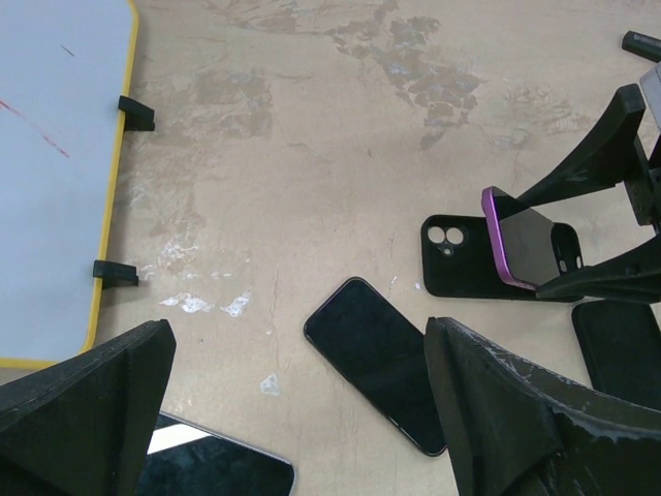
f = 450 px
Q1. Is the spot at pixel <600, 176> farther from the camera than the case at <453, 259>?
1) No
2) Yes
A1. 1)

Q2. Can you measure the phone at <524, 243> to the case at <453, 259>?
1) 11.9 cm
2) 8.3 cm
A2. 2)

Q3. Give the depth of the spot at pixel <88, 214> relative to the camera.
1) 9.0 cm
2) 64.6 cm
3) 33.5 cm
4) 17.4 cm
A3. 3)

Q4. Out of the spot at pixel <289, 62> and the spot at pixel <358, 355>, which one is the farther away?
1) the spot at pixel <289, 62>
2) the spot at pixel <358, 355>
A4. 1)

